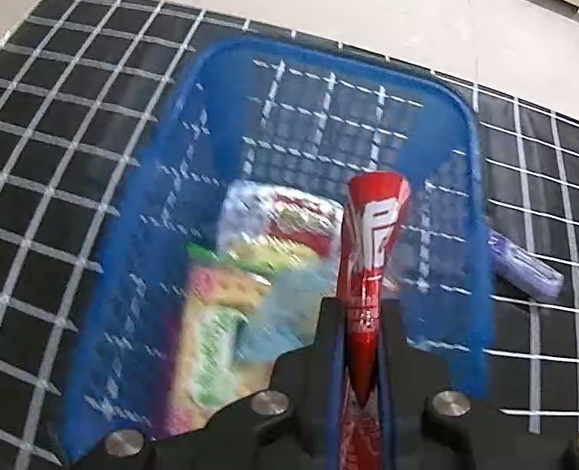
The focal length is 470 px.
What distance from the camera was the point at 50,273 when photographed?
0.301 metres

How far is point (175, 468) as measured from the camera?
70 millimetres

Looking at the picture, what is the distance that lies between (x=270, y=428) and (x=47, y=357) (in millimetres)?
260

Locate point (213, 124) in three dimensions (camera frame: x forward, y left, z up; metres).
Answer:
(0.292, 0.050, 0.069)

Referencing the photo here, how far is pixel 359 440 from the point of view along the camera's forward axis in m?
0.099

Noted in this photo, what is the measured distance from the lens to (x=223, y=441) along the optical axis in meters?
0.070

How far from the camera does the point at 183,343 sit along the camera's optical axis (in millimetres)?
255

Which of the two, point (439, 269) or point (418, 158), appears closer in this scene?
point (439, 269)

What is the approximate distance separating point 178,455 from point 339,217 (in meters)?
0.256

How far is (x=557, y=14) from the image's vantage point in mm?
1316

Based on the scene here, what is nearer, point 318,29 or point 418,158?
point 418,158

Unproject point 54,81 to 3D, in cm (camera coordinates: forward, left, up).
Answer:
(37.4, 21.9, 13.1)

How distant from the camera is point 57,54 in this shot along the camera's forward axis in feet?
1.278

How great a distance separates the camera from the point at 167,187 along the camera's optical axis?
0.233 meters

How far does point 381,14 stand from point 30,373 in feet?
3.901

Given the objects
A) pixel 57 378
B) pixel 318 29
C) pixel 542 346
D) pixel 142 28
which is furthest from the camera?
pixel 318 29

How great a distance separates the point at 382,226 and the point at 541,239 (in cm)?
32.1

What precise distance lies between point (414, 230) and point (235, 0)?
1025 millimetres

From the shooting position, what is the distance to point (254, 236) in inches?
11.81

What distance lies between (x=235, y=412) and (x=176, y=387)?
184 mm

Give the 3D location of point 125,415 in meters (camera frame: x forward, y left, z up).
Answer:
(0.202, 0.079, -0.085)

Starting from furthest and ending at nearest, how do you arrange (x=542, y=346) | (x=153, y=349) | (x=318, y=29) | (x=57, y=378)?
(x=318, y=29)
(x=542, y=346)
(x=57, y=378)
(x=153, y=349)

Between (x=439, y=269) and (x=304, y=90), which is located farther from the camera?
(x=304, y=90)
